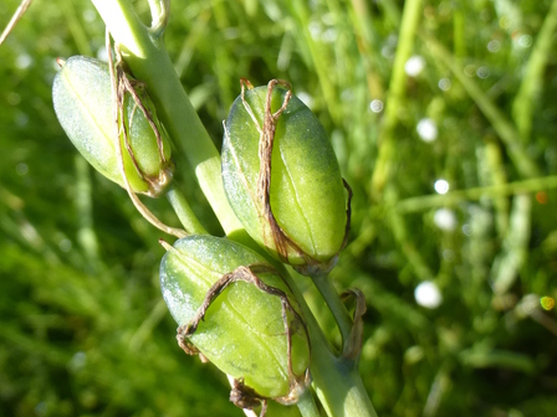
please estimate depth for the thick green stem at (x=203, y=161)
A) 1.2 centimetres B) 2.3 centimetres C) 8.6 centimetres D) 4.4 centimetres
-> C
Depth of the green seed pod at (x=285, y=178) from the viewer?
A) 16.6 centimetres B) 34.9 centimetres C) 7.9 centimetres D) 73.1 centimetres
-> C
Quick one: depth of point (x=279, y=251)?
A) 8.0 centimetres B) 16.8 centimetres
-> A
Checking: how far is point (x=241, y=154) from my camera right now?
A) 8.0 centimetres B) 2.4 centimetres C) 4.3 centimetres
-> A
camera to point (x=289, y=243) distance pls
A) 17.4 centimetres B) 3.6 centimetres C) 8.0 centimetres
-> C
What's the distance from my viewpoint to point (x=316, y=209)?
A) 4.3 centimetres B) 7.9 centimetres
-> B
